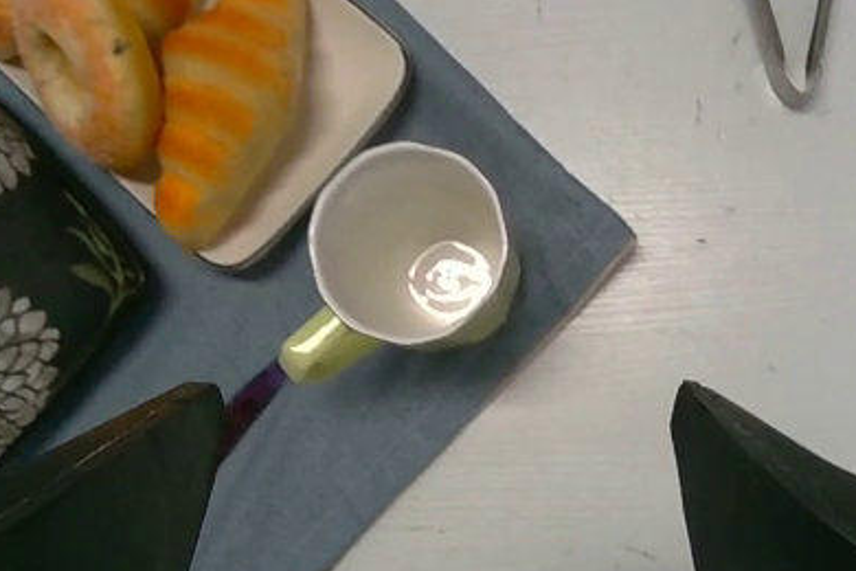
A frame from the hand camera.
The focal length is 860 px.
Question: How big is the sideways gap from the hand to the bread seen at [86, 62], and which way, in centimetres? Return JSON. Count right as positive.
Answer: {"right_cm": -18.3}

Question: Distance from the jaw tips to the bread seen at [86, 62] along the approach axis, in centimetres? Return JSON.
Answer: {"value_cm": 26.4}

